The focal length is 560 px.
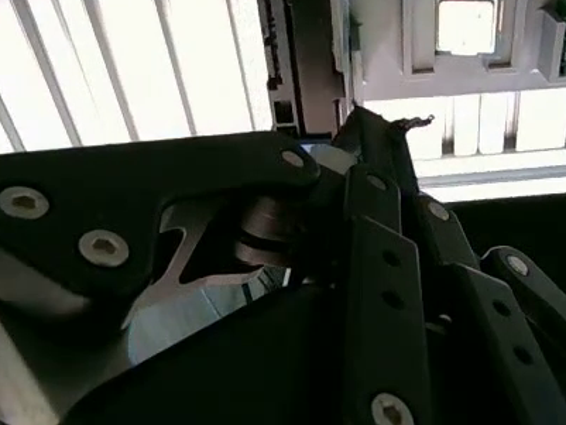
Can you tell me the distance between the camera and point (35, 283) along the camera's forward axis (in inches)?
2.77

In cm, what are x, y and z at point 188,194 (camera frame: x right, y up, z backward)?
(-1.5, 0.3, -9.1)

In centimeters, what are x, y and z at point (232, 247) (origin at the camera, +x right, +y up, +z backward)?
(-1.0, -0.7, -11.0)

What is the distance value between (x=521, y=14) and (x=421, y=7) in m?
0.053

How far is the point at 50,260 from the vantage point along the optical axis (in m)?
0.071

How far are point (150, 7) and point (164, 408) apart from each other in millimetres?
290

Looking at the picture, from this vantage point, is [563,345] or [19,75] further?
[19,75]

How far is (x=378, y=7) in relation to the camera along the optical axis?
11.56 inches

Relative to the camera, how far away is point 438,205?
126 mm

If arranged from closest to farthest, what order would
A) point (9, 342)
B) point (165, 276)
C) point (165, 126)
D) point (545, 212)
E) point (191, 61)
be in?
point (9, 342) < point (165, 276) < point (191, 61) < point (165, 126) < point (545, 212)

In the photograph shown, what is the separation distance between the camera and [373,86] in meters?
0.324

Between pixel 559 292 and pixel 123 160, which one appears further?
pixel 559 292

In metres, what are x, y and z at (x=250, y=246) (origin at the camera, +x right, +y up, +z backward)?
(-0.006, -0.006, -0.110)

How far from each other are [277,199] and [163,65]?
0.831ft

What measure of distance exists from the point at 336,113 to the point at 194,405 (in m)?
0.124

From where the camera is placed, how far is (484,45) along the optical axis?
0.290 metres

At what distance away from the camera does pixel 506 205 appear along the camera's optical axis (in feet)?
4.253

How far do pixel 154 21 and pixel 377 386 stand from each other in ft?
0.964

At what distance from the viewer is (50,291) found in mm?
70

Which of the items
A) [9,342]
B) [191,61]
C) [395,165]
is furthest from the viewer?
[191,61]

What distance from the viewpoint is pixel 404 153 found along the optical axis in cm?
14.4

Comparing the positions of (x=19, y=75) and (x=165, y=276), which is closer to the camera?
(x=165, y=276)

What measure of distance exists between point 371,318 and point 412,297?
0.037 feet
